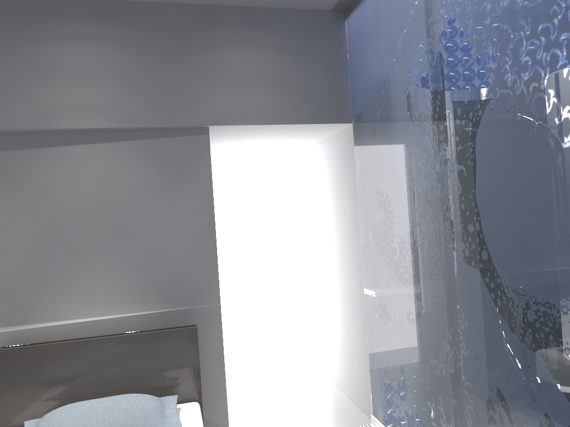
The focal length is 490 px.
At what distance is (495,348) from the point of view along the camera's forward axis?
1.91m

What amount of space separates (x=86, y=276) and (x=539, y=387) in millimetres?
2359

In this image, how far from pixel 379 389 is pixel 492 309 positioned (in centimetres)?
142

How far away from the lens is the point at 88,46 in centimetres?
285

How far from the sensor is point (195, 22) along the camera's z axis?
302 centimetres

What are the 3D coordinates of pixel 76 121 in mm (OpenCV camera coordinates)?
(-1194, -528, 2828)

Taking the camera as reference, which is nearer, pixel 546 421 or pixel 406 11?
pixel 546 421

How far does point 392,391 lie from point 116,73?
248 centimetres

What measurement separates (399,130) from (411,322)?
102 centimetres

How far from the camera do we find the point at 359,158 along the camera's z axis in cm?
318

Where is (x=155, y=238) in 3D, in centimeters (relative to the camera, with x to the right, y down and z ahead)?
(-78, 15, 297)

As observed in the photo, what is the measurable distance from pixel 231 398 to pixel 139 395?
5.25ft

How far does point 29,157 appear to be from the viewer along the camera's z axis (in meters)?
2.82

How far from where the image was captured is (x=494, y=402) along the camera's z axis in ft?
6.36

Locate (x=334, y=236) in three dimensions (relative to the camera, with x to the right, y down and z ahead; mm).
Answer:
(382, 179, 3829)

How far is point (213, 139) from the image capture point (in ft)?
11.7

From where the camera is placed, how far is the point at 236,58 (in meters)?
3.08

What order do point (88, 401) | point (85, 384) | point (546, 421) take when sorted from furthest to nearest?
point (85, 384)
point (88, 401)
point (546, 421)

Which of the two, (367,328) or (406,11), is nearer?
(406,11)

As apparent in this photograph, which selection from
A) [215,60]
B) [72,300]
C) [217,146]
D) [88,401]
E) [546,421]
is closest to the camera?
[546,421]

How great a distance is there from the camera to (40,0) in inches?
110

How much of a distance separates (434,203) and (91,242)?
1.93 meters

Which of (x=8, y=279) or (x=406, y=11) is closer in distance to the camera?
(x=406, y=11)
